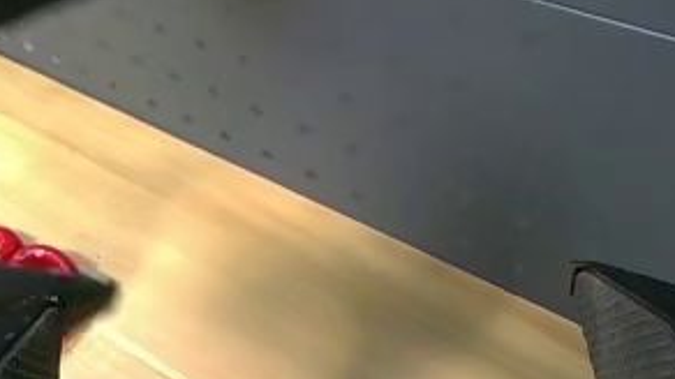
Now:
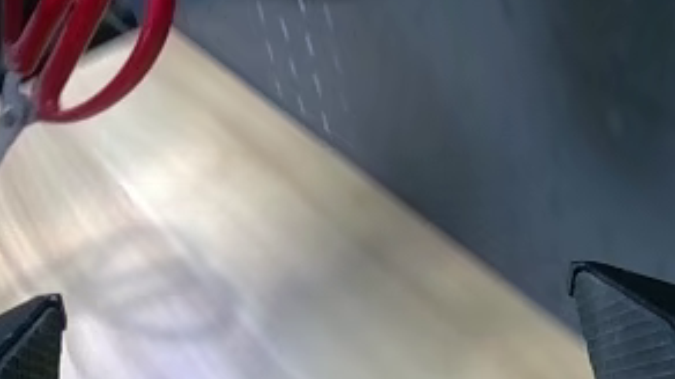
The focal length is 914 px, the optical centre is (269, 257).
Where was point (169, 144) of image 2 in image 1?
out of view
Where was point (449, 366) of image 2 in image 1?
[135, 216]
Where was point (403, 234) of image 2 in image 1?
[81, 118]
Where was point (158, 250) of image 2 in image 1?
out of view
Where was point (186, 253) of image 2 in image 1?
out of view
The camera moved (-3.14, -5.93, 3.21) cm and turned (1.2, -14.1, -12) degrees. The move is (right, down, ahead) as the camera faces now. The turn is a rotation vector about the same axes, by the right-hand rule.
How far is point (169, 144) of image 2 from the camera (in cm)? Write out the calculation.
Same point in image 1: out of view, so can't triangulate
Depth ~ 54.8 cm
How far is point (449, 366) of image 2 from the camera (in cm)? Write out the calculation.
Same point in image 1: (135, 216)
Lens distortion: small
Without the rotation = (135, 216) rotated by (-1.2, 14.1, 12) degrees = (369, 232)
Parallax in y = 232 - 366 = -134 px
Pixels from centre = 232 - 257 = -25 px
Depth = (focal length * move down - pixels from centre * move ahead) / parallax = (914 * (-5.93) - (-25) * 3.21) / (-134) = (-5420.02 - (-80.25)) / (-134) = -5339.77 / (-134) = 39.8 cm
